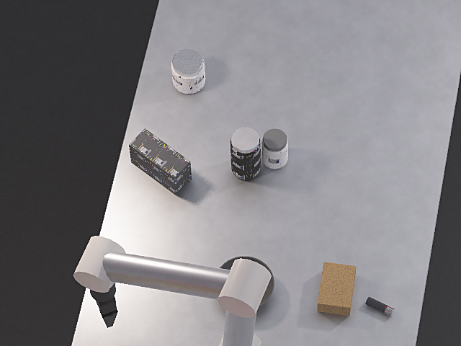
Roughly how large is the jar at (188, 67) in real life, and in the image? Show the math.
Physical size ~ 11.9 cm
Edge pixels: (188, 48), (188, 93)
Apparent size = 93 - 48 = 45 px
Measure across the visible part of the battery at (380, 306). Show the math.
Physical size ~ 7.1 cm
Edge pixels: (366, 300), (392, 312)
Apparent size = sqrt((392 - 366)**2 + (312 - 300)**2) = 29 px
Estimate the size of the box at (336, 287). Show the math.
Physical size ~ 12.2 cm
Edge pixels: (333, 312), (339, 264)
Apparent size = sqrt((339 - 333)**2 + (312 - 264)**2) = 48 px
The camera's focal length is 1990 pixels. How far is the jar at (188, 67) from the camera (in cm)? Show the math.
Depth = focal length * physical size / apparent size = 1990 * 11.9 / 45 = 526.2 cm
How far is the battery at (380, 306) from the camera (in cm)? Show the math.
Depth = focal length * physical size / apparent size = 1990 * 7.1 / 29 = 487.2 cm
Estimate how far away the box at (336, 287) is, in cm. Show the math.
Depth = focal length * physical size / apparent size = 1990 * 12.2 / 48 = 505.8 cm
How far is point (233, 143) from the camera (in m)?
4.959
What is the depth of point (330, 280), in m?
4.887
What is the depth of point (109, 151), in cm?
620.6
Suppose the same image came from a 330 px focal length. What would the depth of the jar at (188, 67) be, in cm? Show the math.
Depth = focal length * physical size / apparent size = 330 * 11.9 / 45 = 87.3 cm
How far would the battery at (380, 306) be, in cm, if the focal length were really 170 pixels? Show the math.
Depth = focal length * physical size / apparent size = 170 * 7.1 / 29 = 41.6 cm
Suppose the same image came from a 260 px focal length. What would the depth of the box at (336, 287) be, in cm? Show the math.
Depth = focal length * physical size / apparent size = 260 * 12.2 / 48 = 66.1 cm
